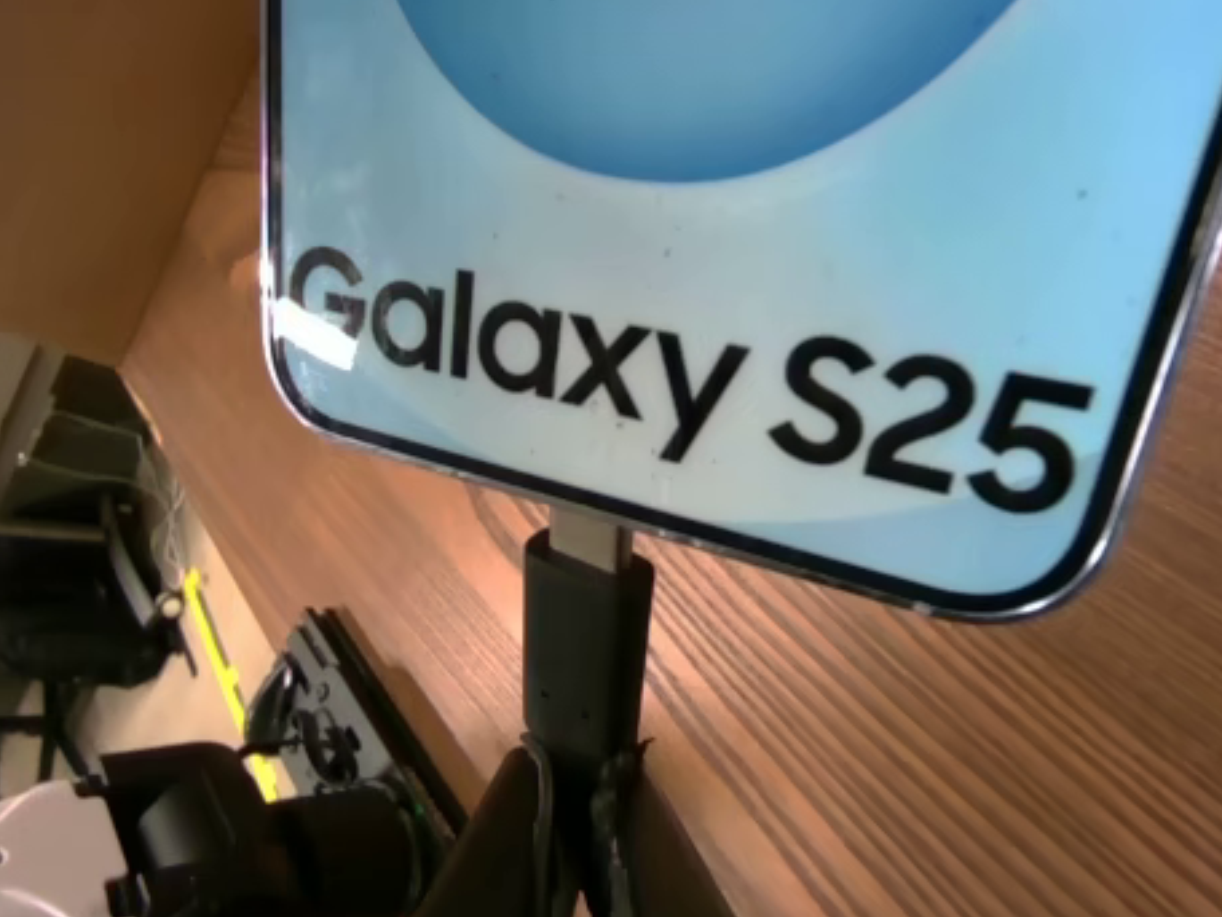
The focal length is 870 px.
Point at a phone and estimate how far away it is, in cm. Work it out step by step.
Position in the image: (738, 256)
Edges: (266, 304), (1196, 304)
Size in the image = 1196 - 266 = 930 px
True size ≈ 7.0 cm
Depth = focal length * true size / size in the image = 870 * 7.0 / 930 = 6.5 cm
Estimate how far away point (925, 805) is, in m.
0.29
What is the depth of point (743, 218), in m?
0.06
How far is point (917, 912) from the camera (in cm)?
28.7
